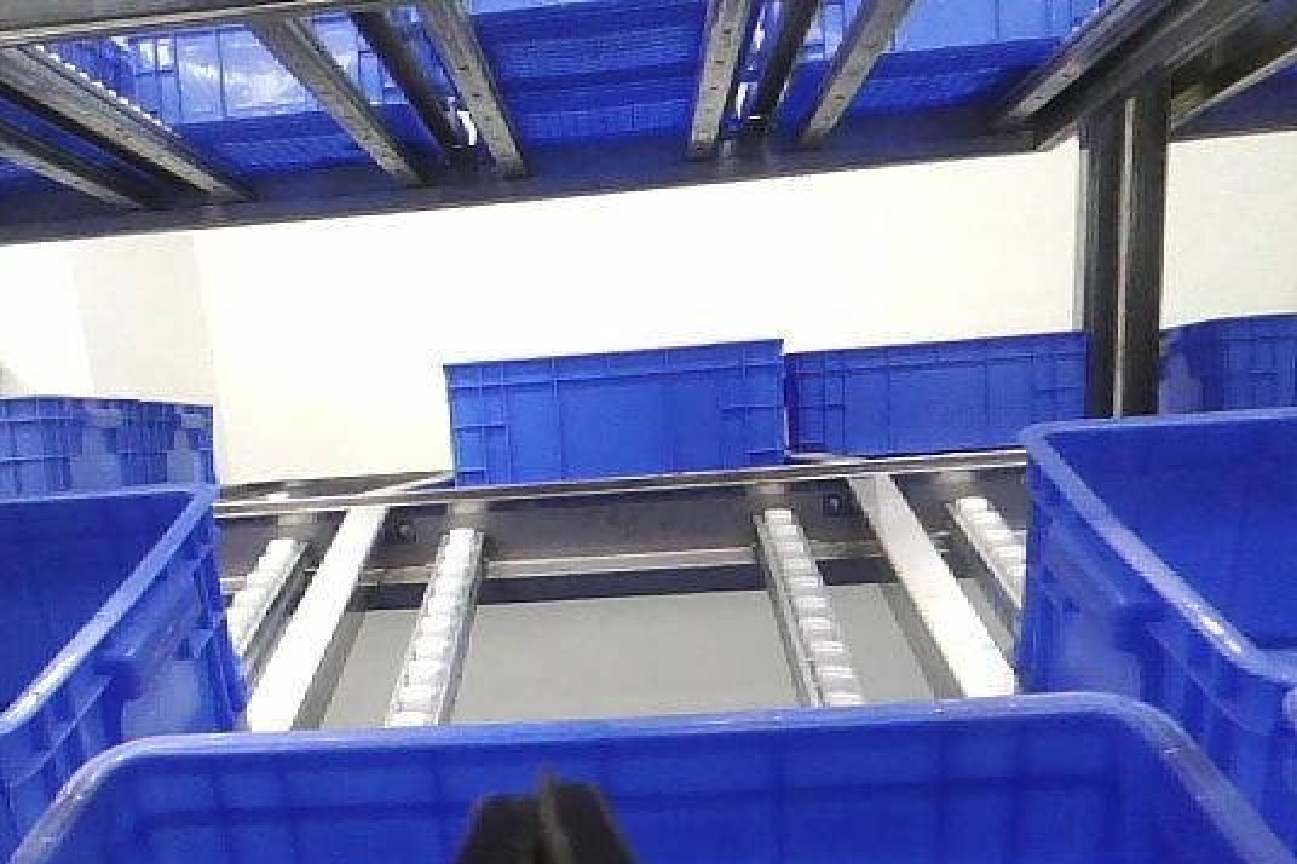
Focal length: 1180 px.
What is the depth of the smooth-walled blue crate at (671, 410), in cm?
140.1
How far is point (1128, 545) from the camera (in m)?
0.575
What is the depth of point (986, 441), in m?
1.632
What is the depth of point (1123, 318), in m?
1.652
